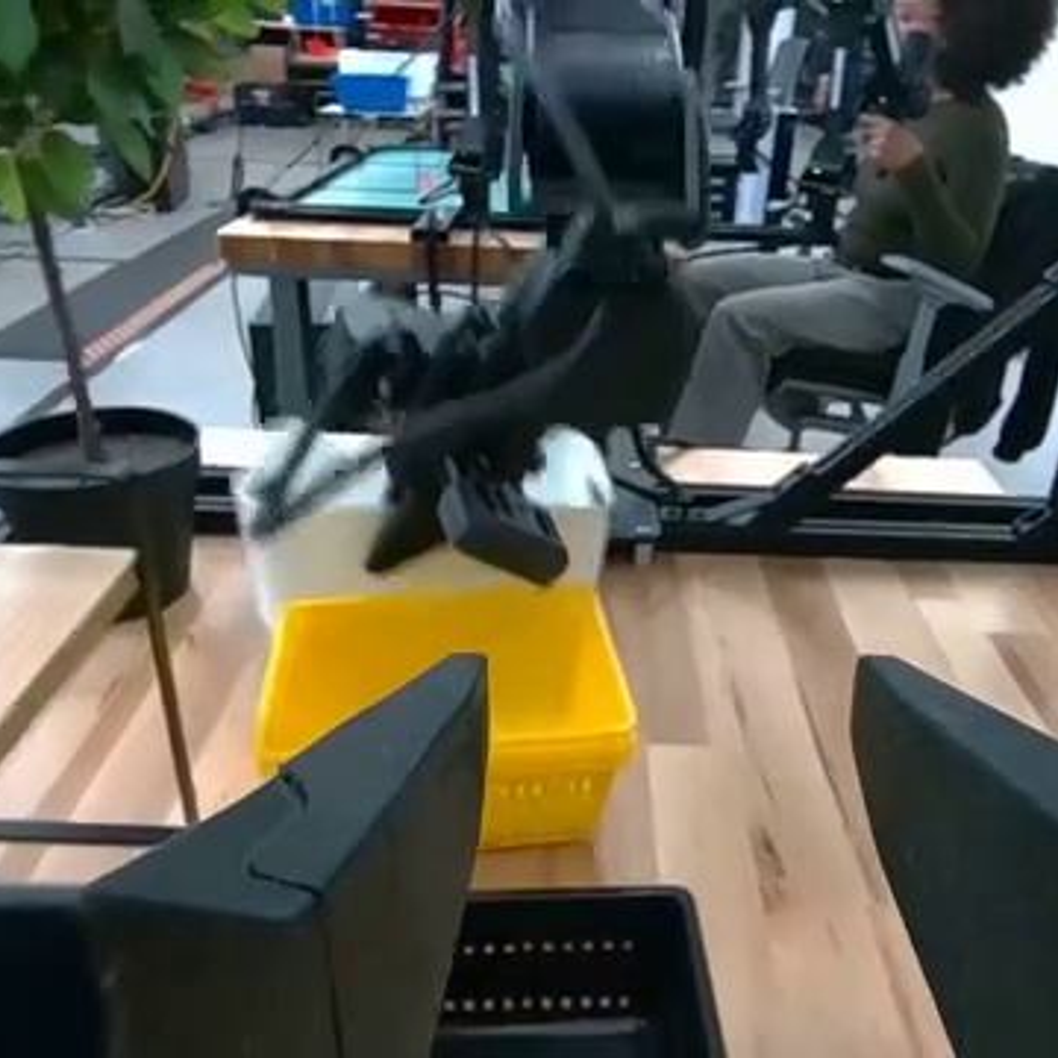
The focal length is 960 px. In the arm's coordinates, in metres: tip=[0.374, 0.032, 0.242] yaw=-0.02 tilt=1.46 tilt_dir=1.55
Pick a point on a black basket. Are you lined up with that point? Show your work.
Black basket: pixel (577, 971)
Spot straight below the gripper: below the picture
Error right in the picture: about -0.010 m
Error up in the picture: about 0.143 m
Picture right, in the arm's axes = (cos(yaw), sin(yaw)) = (cos(-0.02), sin(-0.02)) = (1.000, -0.020)
Picture up, in the arm's axes = (-sin(yaw), cos(yaw)) = (0.020, 1.000)
Move = error right * picture right + error up * picture up = -0.010 * (1.000, -0.020) + 0.143 * (0.020, 1.000) = (-0.007, 0.143) m
Target = tip + move = (0.374, 0.032) + (-0.007, 0.143) = (0.367, 0.175) m
Distance to move = sqrt((-0.007)^2 + 0.143^2) = 0.143 m
Lined up (within 0.02 m)? 0.143 >= 0.02, so no
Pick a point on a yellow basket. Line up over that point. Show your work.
Yellow basket: pixel (354, 645)
Spot straight below the gripper: below the picture
Error right in the picture: about -0.125 m
Error up in the picture: about 0.308 m
Picture right, in the arm's axes = (cos(yaw), sin(yaw)) = (cos(-0.02), sin(-0.02)) = (1.000, -0.020)
Picture up, in the arm's axes = (-sin(yaw), cos(yaw)) = (0.020, 1.000)
Move = error right * picture right + error up * picture up = -0.125 * (1.000, -0.020) + 0.308 * (0.020, 1.000) = (-0.119, 0.310) m
Target = tip + move = (0.374, 0.032) + (-0.119, 0.310) = (0.255, 0.342) m
Distance to move = sqrt((-0.119)^2 + 0.310^2) = 0.332 m
Lined up to begin with (within 0.02 m)? 0.332 >= 0.02, so no
